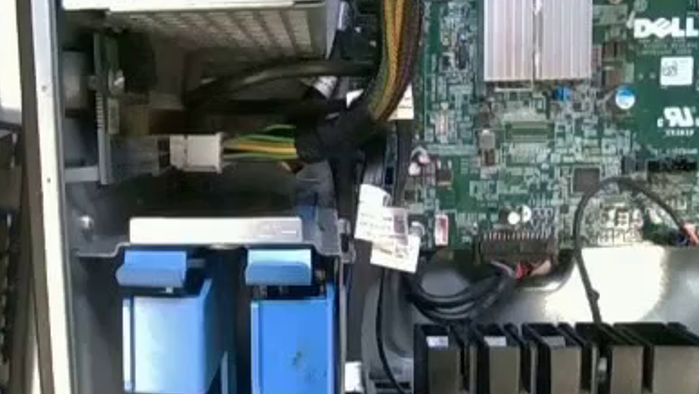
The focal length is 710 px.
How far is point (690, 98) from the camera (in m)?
0.300
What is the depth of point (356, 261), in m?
0.255
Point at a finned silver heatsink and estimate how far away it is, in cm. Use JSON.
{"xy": [539, 26], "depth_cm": 29.4}
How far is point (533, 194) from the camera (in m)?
0.310
